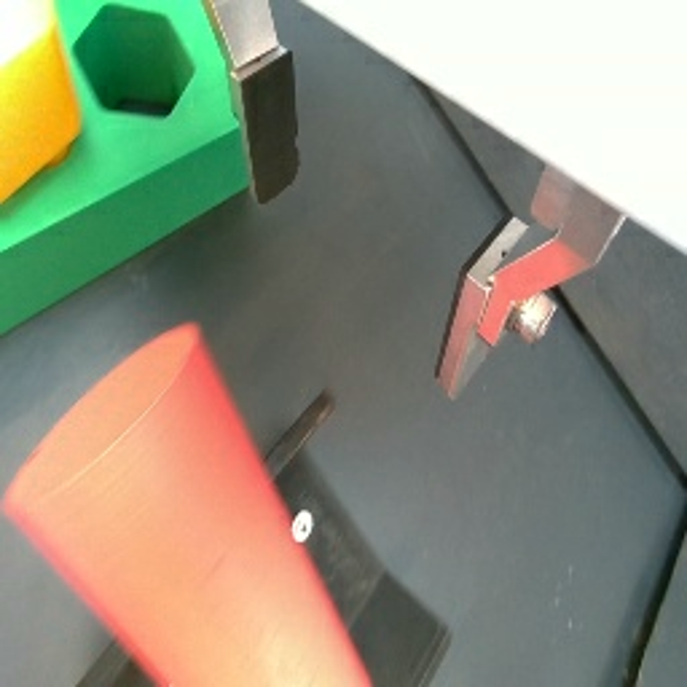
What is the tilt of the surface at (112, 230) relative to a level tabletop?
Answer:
89 degrees.
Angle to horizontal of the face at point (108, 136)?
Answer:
1 degree.
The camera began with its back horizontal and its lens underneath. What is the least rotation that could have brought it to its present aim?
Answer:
26 degrees.
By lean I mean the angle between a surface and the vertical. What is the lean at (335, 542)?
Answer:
88 degrees.
